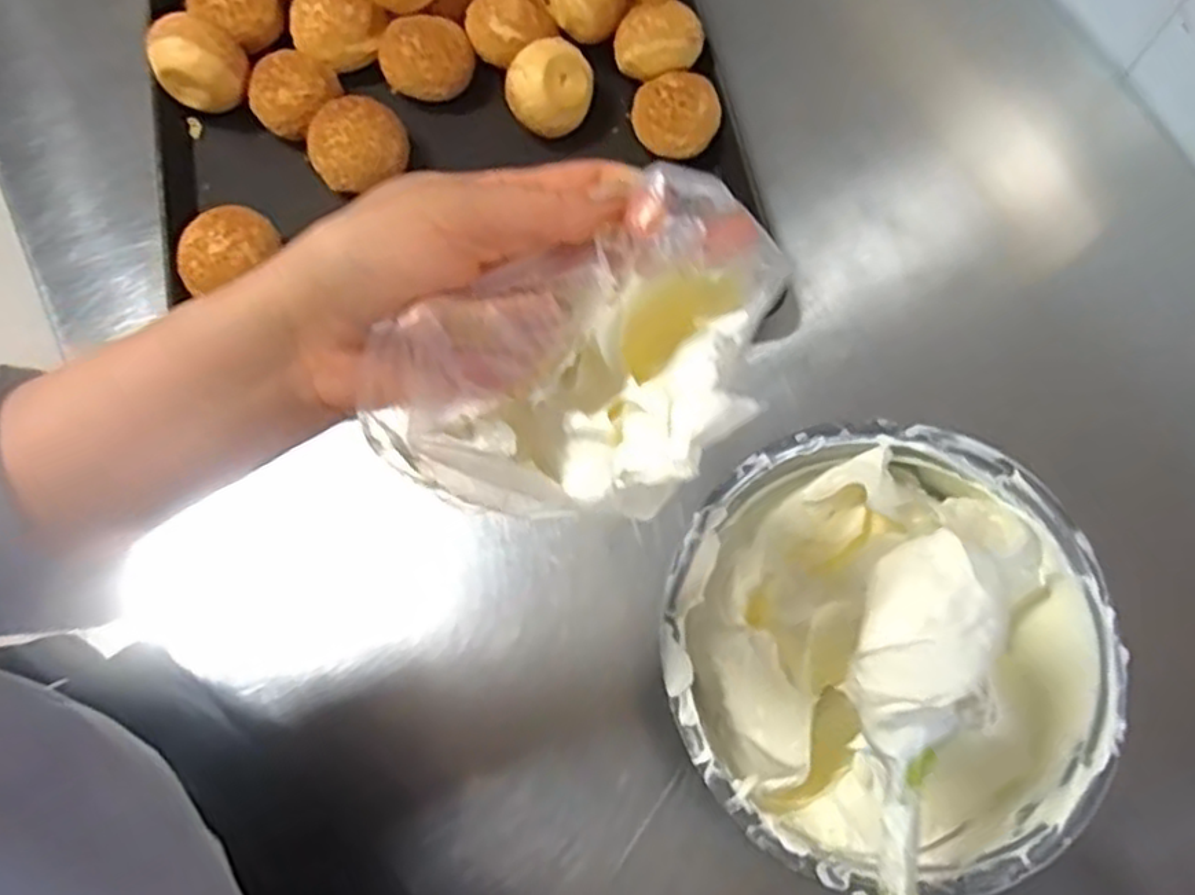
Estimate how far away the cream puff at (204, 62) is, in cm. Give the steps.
Edge pixels: (148, 62), (249, 62)
True size ≈ 7.2 cm
Size in the image = 249 − 148 = 101 px
Focal length ≈ 880 px
Depth = focal length × true size / size in the image = 880 × 7.2 / 101 = 62.7 cm
